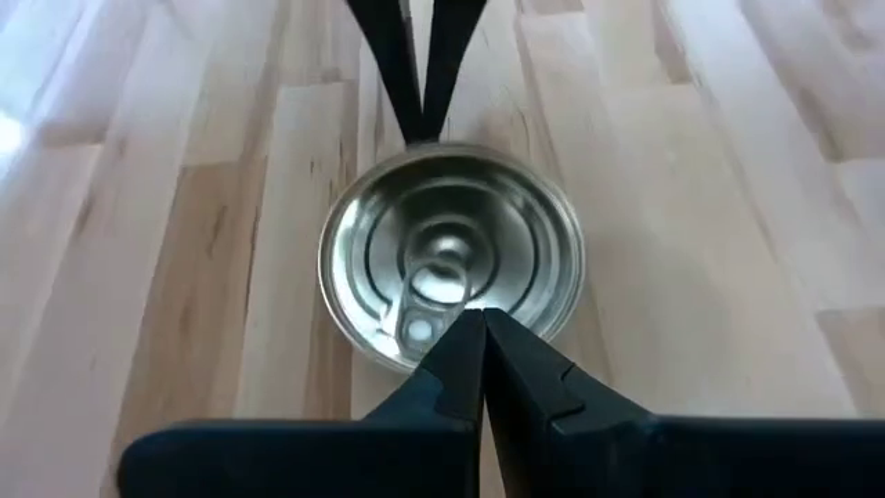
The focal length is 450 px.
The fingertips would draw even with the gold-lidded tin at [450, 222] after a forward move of 0.05 m.
